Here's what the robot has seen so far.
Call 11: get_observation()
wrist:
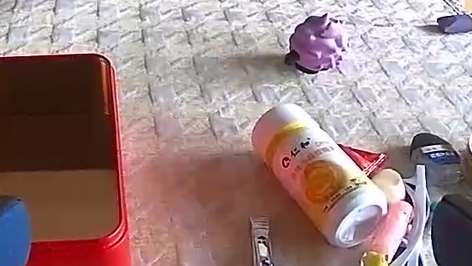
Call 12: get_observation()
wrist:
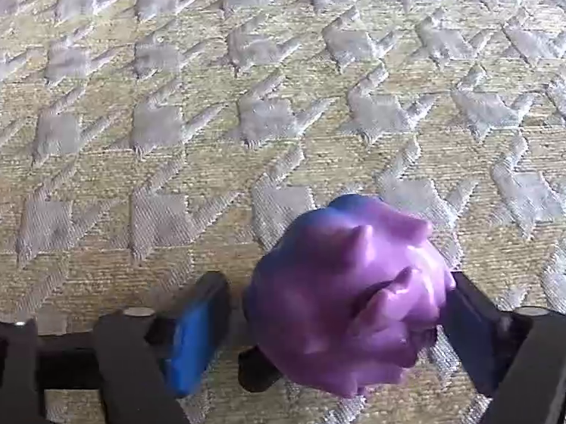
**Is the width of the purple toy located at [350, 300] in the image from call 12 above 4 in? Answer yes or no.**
No

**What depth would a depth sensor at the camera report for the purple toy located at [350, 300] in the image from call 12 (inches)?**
4.6

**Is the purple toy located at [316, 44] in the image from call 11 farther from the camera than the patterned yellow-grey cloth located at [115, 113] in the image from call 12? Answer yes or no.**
Yes

